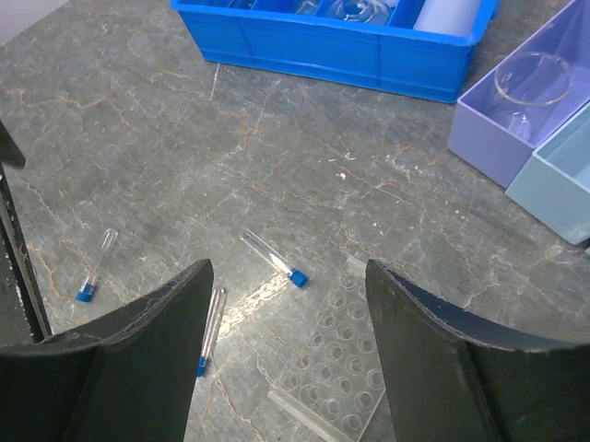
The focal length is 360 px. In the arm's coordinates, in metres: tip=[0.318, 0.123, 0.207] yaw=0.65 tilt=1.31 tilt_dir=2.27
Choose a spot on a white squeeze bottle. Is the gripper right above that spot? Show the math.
White squeeze bottle: pixel (452, 17)
Going straight down, the gripper lands at: (331, 334)
Error right in the image ≈ 0.144 m
Error up in the image ≈ 0.292 m
Image right, in the arm's axes = (cos(yaw), sin(yaw)) = (cos(0.65), sin(0.65)) = (0.796, 0.605)
Image up, in the arm's axes = (-sin(yaw), cos(yaw)) = (-0.605, 0.796)
Move = error right * image right + error up * image up = 0.144 * (0.796, 0.605) + 0.292 * (-0.605, 0.796) = (-0.062, 0.320) m
New position = tip + move = (0.318, 0.123) + (-0.062, 0.320) = (0.256, 0.443) m
Length of the move = sqrt((-0.062)^2 + 0.320^2) = 0.326 m
Lined up (within 0.02 m)? 0.326 >= 0.02, so no
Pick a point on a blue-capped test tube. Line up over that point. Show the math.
Blue-capped test tube: pixel (109, 238)
Going straight down, the gripper lands at: (331, 334)
Error right in the image ≈ -0.251 m
Error up in the image ≈ 0.116 m
Image right, in the arm's axes = (cos(yaw), sin(yaw)) = (cos(0.65), sin(0.65)) = (0.796, 0.605)
Image up, in the arm's axes = (-sin(yaw), cos(yaw)) = (-0.605, 0.796)
Move = error right * image right + error up * image up = -0.251 * (0.796, 0.605) + 0.116 * (-0.605, 0.796) = (-0.270, -0.060) m
New position = tip + move = (0.318, 0.123) + (-0.270, -0.060) = (0.048, 0.063) m
Length of the move = sqrt((-0.270)^2 + (-0.060)^2) = 0.277 m
Lined up already (within 0.02 m)? 0.277 >= 0.02, so no
